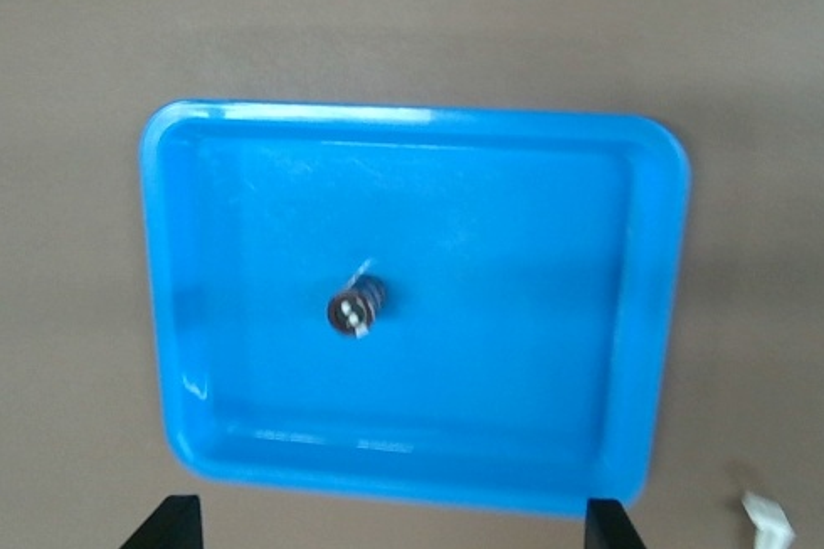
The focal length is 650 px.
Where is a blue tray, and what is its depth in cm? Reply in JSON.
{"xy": [520, 234], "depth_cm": 41.9}
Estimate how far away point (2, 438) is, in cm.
50.5
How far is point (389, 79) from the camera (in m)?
0.400
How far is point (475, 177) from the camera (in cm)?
41.2
